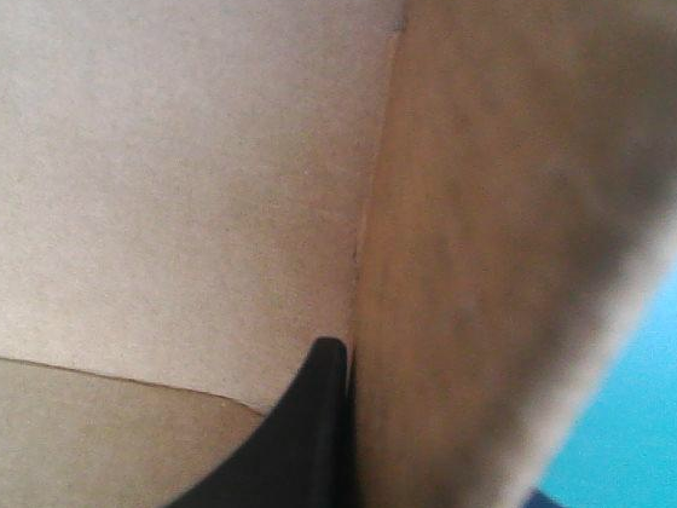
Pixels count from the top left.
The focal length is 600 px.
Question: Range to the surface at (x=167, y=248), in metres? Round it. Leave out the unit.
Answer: 0.17

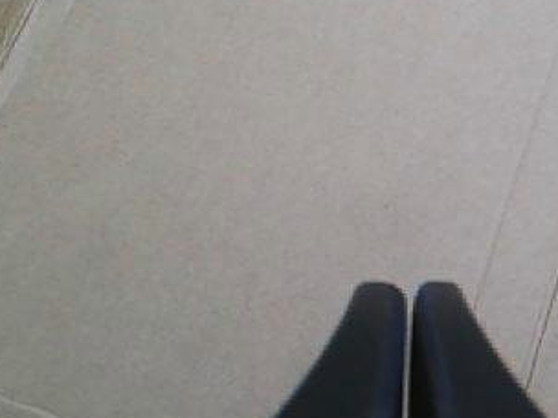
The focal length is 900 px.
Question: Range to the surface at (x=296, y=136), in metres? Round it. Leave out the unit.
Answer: 0.28

